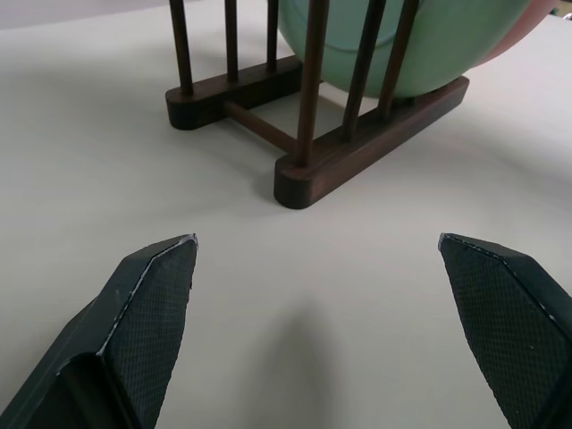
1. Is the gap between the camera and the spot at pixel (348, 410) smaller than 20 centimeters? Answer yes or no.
Yes
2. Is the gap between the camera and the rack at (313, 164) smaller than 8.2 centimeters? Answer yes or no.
No
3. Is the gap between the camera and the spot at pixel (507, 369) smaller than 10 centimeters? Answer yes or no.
Yes
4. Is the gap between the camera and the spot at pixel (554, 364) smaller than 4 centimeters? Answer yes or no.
No
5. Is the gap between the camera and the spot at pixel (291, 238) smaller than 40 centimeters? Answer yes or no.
Yes
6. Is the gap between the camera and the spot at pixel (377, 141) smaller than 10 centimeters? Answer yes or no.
No
